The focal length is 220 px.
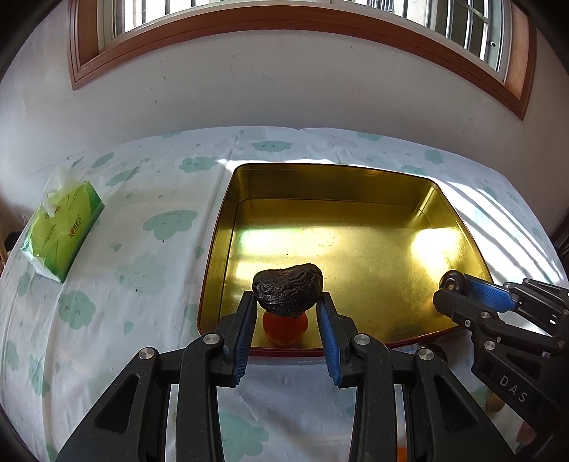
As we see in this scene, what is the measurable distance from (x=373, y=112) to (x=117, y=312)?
630 millimetres

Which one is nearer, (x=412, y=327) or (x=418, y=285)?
(x=412, y=327)

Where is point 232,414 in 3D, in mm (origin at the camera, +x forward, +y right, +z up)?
(112, -36, -119)

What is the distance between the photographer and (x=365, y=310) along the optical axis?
0.547 feet

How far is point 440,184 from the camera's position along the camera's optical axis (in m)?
0.302

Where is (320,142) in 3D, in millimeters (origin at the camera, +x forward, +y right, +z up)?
(351, 61, 170)

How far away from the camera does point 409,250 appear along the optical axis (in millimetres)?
209

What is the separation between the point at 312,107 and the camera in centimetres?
46.5

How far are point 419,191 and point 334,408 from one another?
0.246m

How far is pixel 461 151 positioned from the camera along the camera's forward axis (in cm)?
49.9

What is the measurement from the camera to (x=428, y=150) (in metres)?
0.381

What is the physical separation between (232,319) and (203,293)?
0.039m

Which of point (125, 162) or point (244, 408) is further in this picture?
point (125, 162)

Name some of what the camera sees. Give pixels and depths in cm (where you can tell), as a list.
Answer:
- wrinkled dark fruit (287, 291): 10.4 cm
- gold tin tray (356, 188): 23.3 cm
- orange (284, 328): 13.4 cm
- green tissue pack (62, 231)

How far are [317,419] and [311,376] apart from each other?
3.4 cm

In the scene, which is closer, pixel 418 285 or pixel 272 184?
pixel 418 285

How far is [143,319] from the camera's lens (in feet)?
0.493

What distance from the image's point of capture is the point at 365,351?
0.224 ft
